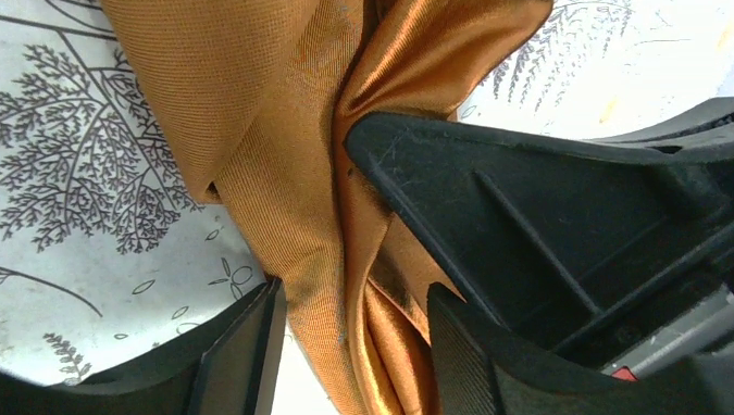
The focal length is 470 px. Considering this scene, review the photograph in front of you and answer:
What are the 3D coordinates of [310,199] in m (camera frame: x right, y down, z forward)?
(-0.016, -0.002, 0.129)

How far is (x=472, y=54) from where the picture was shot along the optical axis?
13.3cm

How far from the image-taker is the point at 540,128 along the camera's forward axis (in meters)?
0.241

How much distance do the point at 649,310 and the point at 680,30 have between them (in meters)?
0.307

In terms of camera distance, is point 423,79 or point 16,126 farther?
point 423,79

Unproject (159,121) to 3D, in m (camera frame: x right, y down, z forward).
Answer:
(-0.043, -0.018, 0.096)

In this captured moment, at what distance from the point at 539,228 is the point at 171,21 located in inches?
3.93

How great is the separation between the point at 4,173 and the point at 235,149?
44 millimetres

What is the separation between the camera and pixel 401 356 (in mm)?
176

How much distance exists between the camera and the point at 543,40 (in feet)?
0.668

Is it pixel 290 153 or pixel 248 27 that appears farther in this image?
pixel 290 153

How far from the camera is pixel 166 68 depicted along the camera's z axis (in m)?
0.088

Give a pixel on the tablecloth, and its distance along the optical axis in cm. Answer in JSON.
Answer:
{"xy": [25, 179], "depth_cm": 8.7}

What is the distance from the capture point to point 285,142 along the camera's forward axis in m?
0.119

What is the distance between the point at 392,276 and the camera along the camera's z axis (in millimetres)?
163

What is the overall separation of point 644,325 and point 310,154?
93 millimetres

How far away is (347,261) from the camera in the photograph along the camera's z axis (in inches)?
5.76

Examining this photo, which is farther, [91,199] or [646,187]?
[646,187]
